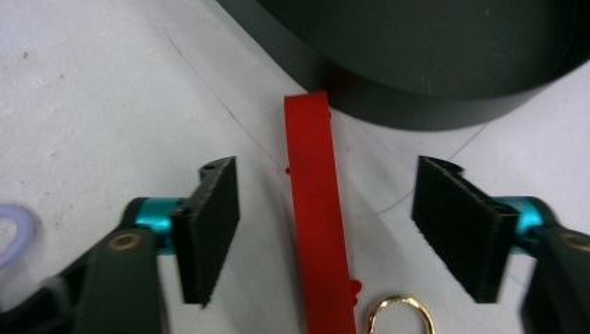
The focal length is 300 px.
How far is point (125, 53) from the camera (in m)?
0.132
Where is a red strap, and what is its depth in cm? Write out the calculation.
Position in the image: (312, 164)
Endpoints: (295, 217), (340, 212)
Apparent span = √((340 − 295)² + (217 − 212)²) = 45 px
Actual span ≈ 1.5 cm
Depth = focal length × actual span ÷ apparent span = 300 × 1.5 ÷ 45 = 10.0 cm
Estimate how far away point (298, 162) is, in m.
0.107
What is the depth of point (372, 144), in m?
0.121
